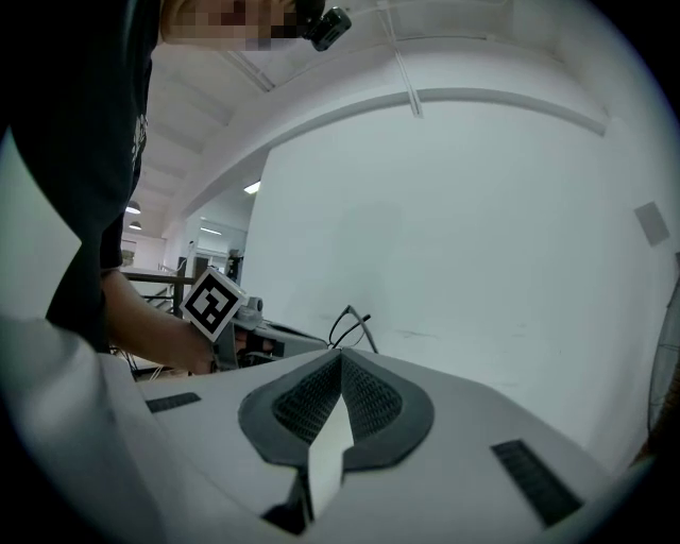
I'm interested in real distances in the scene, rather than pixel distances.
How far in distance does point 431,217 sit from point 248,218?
15.643ft

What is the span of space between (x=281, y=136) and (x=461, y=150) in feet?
3.68

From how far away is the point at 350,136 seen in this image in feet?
2.27

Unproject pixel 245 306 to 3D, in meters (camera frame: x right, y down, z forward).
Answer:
(-0.136, 0.052, 0.202)

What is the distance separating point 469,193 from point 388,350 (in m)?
0.62

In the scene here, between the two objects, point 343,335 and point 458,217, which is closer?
point 458,217

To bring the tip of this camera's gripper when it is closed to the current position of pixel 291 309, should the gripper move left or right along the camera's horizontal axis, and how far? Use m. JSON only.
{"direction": "left", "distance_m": 0.232}

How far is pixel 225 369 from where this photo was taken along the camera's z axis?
146mm

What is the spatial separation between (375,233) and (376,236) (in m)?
0.01

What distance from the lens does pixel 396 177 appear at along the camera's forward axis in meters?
0.57

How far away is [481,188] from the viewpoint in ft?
1.38

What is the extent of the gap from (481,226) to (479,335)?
349 mm

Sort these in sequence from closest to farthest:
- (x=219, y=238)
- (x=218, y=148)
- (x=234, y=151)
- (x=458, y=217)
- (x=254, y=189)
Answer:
(x=458, y=217) < (x=234, y=151) < (x=218, y=148) < (x=254, y=189) < (x=219, y=238)

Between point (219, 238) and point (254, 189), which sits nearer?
point (254, 189)

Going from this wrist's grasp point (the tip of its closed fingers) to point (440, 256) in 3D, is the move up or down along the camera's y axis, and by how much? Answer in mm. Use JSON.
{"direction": "up", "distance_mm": 96}

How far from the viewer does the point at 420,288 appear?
0.49 metres

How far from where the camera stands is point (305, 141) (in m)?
0.84

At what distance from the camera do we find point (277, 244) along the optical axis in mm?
808

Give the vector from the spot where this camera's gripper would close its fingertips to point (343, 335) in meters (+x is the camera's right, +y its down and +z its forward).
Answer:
(0.012, 0.201, 0.487)

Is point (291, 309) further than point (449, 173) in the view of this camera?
Yes

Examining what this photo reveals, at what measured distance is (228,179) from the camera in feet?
4.64

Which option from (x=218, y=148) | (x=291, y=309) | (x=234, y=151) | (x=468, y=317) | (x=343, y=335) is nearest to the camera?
(x=468, y=317)

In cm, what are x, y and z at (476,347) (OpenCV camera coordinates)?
(42.2, 24.7, 38.7)

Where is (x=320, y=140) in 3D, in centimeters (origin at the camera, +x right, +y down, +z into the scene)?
(-12.9, -75.0, 77.9)

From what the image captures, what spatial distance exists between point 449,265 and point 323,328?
52.8 cm

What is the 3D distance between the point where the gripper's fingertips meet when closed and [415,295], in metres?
0.47

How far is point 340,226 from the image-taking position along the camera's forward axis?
0.65m
